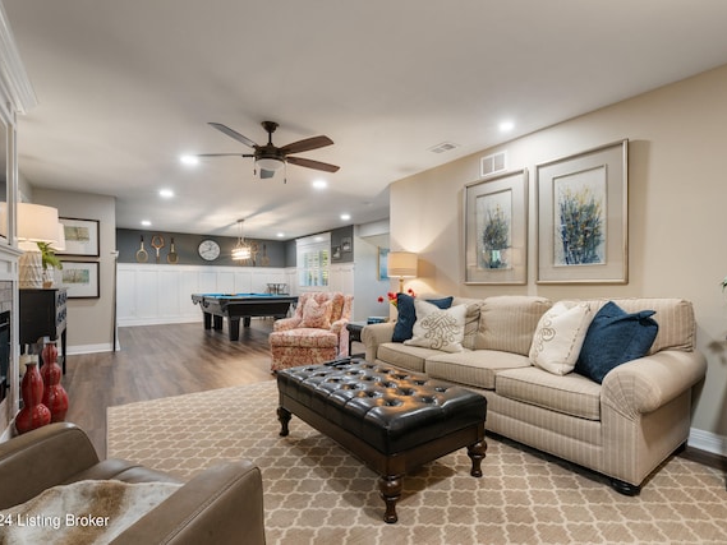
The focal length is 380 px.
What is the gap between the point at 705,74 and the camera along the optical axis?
7.85ft

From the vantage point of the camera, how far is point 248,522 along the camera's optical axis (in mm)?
918

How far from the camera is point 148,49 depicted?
7.40 ft

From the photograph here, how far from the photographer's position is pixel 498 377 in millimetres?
2458

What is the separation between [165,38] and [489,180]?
2.92m

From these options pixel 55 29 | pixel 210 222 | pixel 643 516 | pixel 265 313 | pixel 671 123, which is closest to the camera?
pixel 643 516

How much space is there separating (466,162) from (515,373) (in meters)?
2.49

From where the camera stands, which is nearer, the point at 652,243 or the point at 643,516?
the point at 643,516

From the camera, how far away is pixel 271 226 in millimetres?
9157

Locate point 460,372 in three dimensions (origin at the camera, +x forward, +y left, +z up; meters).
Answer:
(2.71, -0.71, -0.72)

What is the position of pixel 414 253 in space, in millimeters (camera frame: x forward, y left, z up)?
(4593, -631, 233)

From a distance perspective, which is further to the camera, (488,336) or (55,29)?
(488,336)

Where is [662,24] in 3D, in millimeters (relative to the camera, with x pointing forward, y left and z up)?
(1963, -1596, 1321)

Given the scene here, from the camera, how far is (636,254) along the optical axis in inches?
106

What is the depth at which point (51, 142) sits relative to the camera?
12.2 ft

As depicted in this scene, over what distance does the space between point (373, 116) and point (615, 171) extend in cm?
193

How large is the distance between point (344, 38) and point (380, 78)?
461mm

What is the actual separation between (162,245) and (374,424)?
9.87 meters

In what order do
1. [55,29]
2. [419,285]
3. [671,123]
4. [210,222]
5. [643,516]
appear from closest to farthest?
[643,516]
[55,29]
[671,123]
[419,285]
[210,222]

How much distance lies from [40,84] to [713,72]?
4484mm

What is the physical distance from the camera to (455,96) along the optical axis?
277 centimetres

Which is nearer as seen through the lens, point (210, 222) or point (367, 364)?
point (367, 364)

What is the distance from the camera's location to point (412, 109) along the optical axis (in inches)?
118
